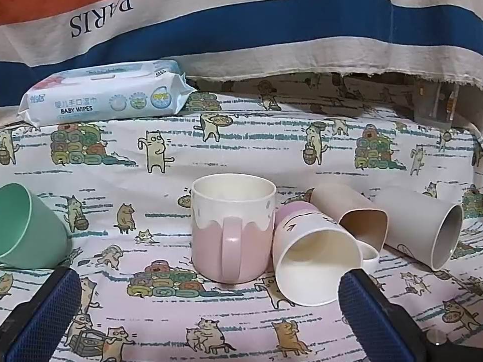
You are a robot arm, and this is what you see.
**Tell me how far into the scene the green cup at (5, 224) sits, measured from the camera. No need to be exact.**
31 centimeters

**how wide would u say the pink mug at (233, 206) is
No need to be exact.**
8 centimeters

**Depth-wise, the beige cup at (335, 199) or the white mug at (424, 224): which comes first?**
The white mug

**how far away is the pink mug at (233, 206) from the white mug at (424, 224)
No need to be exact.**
21 centimeters

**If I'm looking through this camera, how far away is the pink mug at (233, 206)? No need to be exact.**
26 centimeters

